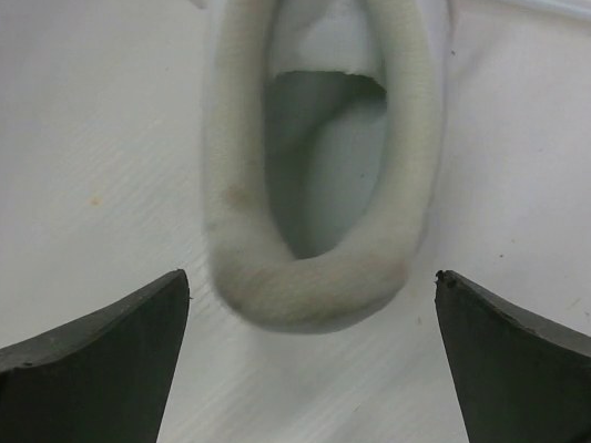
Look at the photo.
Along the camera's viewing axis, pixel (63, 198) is 22.2 centimetres out.
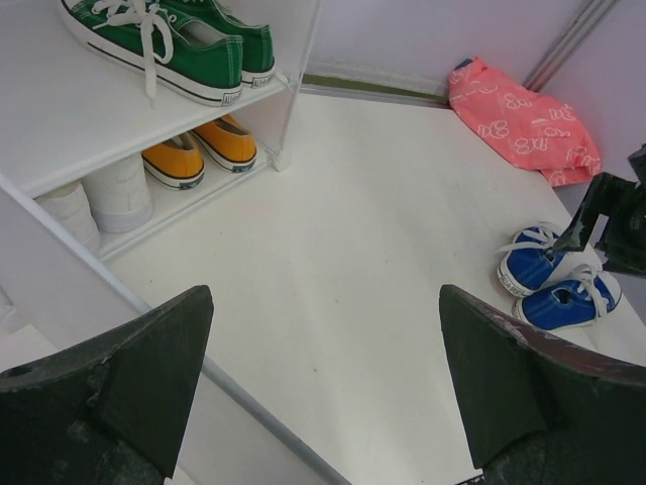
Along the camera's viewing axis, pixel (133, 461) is 9.3 centimetres out.
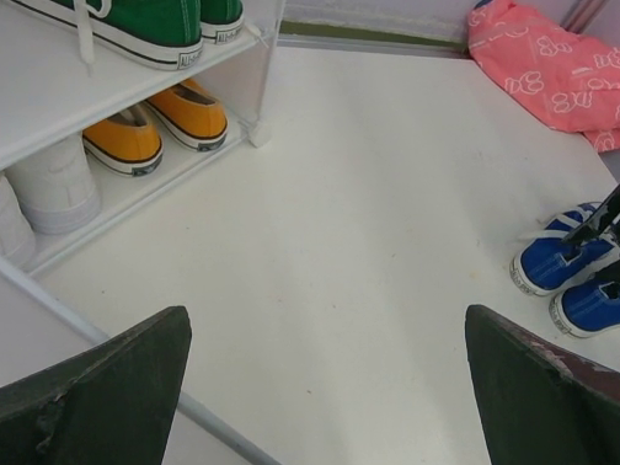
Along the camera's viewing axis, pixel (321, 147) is 67.2 centimetres out.
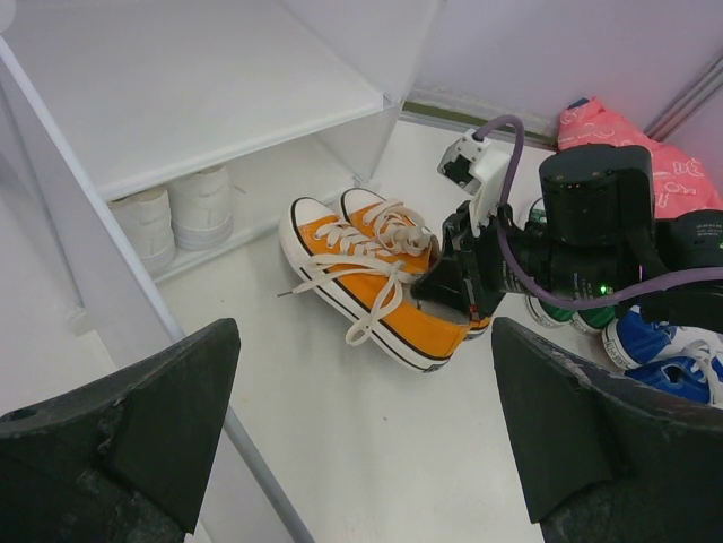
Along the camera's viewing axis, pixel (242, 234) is 55.3 centimetres out.
